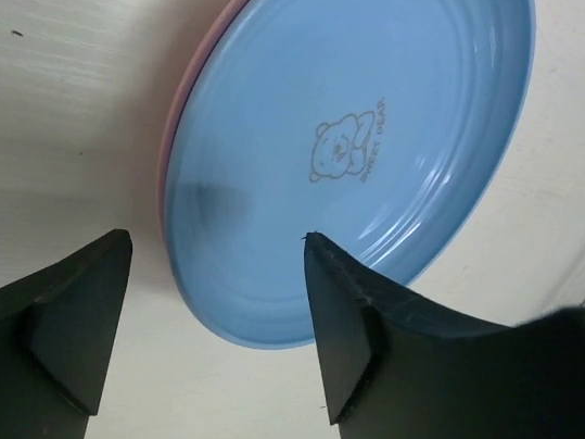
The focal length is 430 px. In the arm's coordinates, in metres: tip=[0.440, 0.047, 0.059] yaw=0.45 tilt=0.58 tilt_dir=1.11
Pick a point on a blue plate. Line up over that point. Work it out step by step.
Blue plate: at (369, 112)
Spot straight below the gripper: (188, 206)
Gap right in the image: about 0.097 m
Gap up in the image: about 0.020 m
Image right, in the arm's axes = (cos(yaw), sin(yaw)) = (cos(0.45), sin(0.45)) = (0.900, 0.435)
Image up, in the arm's axes = (-sin(yaw), cos(yaw)) = (-0.435, 0.900)
Move = gap right * image right + gap up * image up = 0.097 * (0.900, 0.435) + 0.020 * (-0.435, 0.900) = (0.079, 0.060) m
New position = tip + move = (0.440, 0.047) + (0.079, 0.060) = (0.519, 0.107) m
Distance to move = sqrt(0.079^2 + 0.060^2) = 0.099 m
Lined up before the move (within 0.02 m)? 0.099 >= 0.02, so no
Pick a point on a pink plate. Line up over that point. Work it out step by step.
Pink plate: at (206, 51)
Spot straight below the gripper: (188, 206)
Gap right in the image: about 0.005 m
Gap up in the image: about 0.062 m
Image right, in the arm's axes = (cos(yaw), sin(yaw)) = (cos(0.45), sin(0.45)) = (0.900, 0.435)
Image up, in the arm's axes = (-sin(yaw), cos(yaw)) = (-0.435, 0.900)
Move = gap right * image right + gap up * image up = 0.005 * (0.900, 0.435) + 0.062 * (-0.435, 0.900) = (-0.022, 0.058) m
New position = tip + move = (0.440, 0.047) + (-0.022, 0.058) = (0.418, 0.105) m
Distance to move = sqrt((-0.022)^2 + 0.058^2) = 0.062 m
Lined up before the move (within 0.02 m)? 0.062 >= 0.02, so no
